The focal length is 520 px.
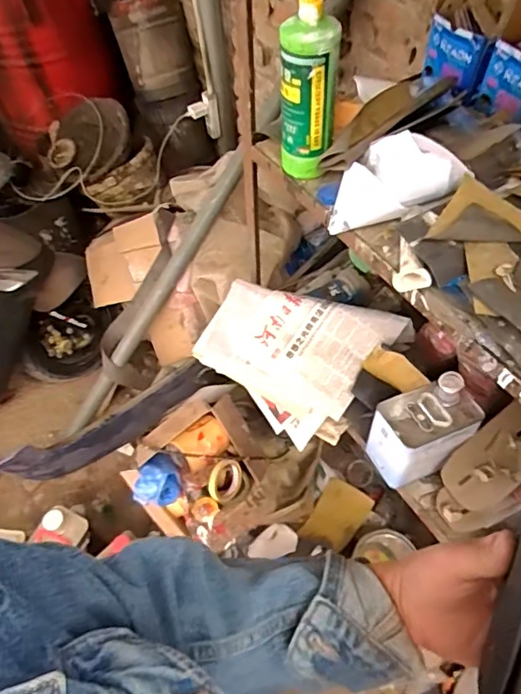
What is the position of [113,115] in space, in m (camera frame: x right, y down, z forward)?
(-0.546, -0.862, 1.949)

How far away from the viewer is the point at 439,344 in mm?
1092

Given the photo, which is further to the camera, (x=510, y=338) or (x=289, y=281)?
(x=289, y=281)

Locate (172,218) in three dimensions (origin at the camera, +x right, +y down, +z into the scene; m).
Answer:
(-0.235, -0.345, 1.405)

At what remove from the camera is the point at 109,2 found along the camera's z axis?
1.80 metres

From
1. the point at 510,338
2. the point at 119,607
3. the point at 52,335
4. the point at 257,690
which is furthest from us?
the point at 52,335

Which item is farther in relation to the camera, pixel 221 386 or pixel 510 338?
pixel 221 386

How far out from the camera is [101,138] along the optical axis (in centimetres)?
194.8

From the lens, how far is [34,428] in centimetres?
171.4

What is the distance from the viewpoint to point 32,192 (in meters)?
1.92

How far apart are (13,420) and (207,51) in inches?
56.59

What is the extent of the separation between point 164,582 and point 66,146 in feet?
6.47

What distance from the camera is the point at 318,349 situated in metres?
1.11

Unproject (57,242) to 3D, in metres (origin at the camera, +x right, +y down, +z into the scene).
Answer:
(-0.810, -0.416, 2.086)

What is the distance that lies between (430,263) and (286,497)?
881mm

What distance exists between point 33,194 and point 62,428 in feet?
2.86

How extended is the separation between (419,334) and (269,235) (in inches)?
20.06

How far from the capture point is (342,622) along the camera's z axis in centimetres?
35.6

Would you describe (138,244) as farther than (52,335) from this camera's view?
No

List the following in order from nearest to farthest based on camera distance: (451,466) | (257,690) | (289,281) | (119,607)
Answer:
(119,607) < (257,690) < (451,466) < (289,281)

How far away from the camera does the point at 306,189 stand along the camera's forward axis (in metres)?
0.84

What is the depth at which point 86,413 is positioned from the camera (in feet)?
5.22

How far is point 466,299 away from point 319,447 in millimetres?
864
